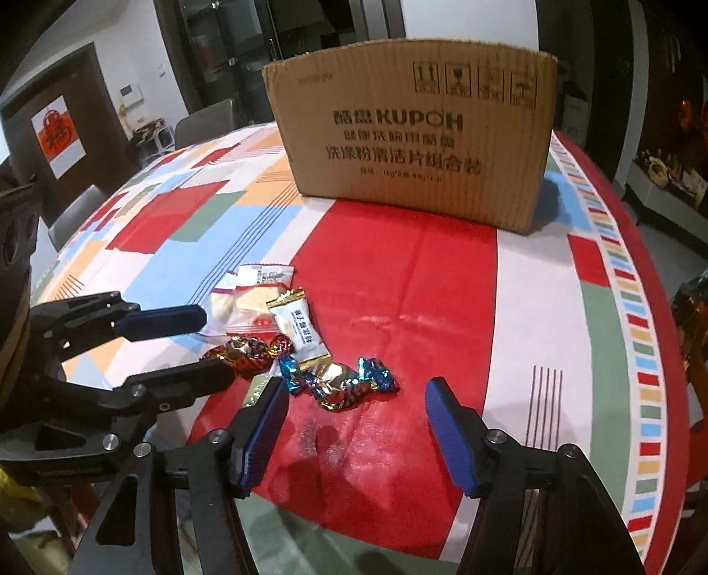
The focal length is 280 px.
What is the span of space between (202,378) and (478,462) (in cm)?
11.5

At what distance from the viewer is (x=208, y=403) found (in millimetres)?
150

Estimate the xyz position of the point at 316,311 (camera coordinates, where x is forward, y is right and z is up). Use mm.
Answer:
(185, -25, -16)

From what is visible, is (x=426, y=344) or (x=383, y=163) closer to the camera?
(x=426, y=344)

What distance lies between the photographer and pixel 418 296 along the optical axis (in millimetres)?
180

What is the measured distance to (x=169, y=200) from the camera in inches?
16.26

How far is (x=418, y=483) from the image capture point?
0.344ft

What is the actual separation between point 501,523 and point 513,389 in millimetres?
103

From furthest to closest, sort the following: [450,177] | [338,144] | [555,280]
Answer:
[338,144]
[450,177]
[555,280]

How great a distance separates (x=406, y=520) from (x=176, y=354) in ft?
0.63

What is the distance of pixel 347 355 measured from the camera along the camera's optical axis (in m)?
0.16

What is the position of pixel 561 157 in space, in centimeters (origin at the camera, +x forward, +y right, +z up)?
(31.3, 32.4, 21.4)

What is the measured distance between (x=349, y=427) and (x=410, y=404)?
0.03 meters

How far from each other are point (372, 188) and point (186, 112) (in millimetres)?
2151

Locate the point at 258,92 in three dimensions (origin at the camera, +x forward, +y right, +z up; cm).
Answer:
(139.3, -61.1, 127.2)

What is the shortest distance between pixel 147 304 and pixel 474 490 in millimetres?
301

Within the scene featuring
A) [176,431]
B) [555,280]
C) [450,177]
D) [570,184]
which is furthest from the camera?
[570,184]

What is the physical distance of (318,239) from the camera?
9.38 inches

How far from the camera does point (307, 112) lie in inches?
8.02

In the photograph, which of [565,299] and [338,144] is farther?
[338,144]

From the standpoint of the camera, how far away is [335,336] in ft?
0.56

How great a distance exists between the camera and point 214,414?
0.471 feet
